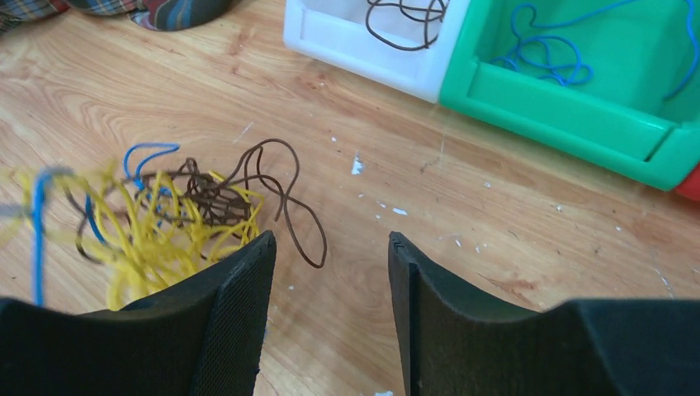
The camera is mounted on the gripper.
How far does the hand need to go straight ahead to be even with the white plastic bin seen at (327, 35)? About 14.8 cm.
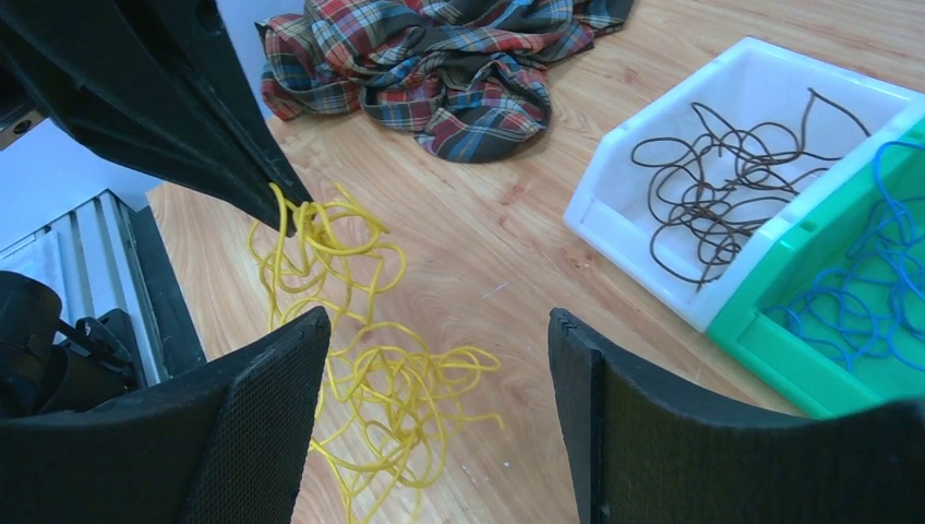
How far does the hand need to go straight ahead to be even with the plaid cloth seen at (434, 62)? About 34.4 cm.
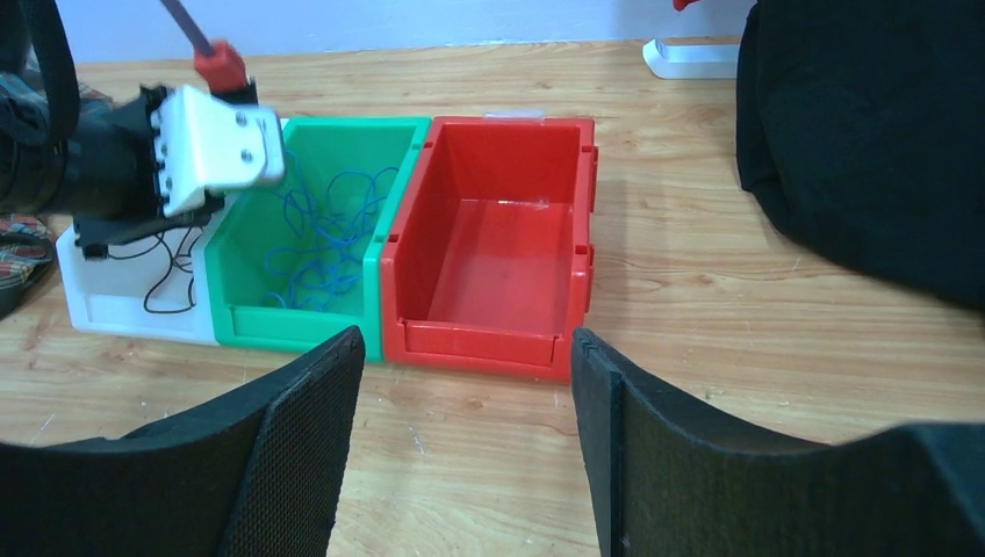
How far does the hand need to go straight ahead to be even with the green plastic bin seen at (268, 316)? About 10.7 cm.
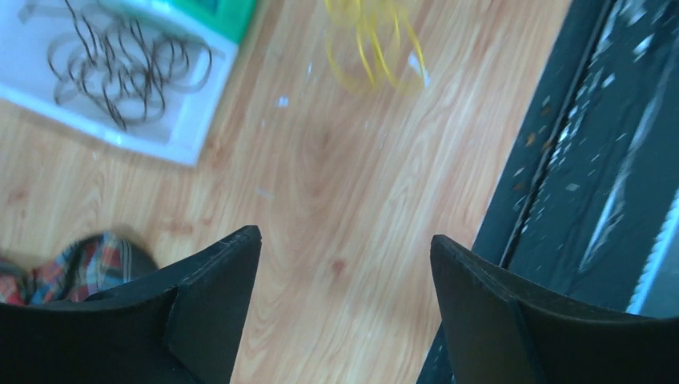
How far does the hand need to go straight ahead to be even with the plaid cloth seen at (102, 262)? About 7.8 cm.
